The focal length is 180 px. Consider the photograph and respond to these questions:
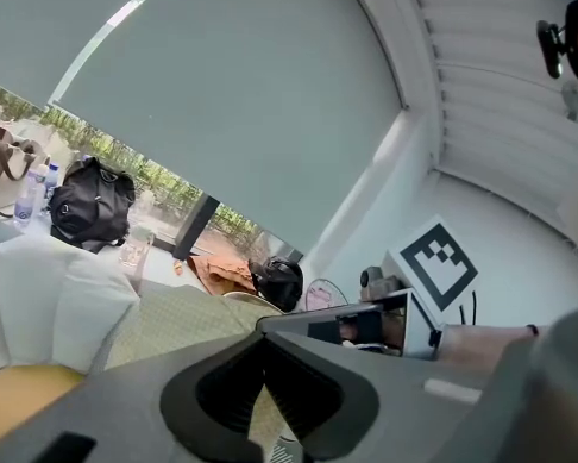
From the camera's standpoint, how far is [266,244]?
169.4 centimetres

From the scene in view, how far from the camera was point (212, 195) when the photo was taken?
0.798 meters

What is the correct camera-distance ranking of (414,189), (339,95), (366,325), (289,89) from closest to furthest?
(366,325) → (289,89) → (339,95) → (414,189)

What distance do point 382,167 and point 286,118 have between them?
40.09 inches

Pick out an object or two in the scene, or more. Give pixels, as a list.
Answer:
- cloth (184,323)

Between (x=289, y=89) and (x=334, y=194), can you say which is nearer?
(x=289, y=89)

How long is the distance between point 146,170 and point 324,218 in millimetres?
1269

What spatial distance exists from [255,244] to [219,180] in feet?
2.996

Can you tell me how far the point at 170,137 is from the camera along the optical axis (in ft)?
1.908

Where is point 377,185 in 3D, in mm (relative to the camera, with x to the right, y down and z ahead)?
(739, -386, 1437)

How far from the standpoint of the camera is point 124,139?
47.1 centimetres

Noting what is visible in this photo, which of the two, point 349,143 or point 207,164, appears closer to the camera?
point 207,164

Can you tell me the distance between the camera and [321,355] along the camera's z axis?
76mm

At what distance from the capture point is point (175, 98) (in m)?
0.528

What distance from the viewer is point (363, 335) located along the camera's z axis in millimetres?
128

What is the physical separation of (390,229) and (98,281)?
230.8 cm

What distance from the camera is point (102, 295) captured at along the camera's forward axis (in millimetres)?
336

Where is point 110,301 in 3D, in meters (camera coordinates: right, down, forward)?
(-0.515, 0.202, 0.346)
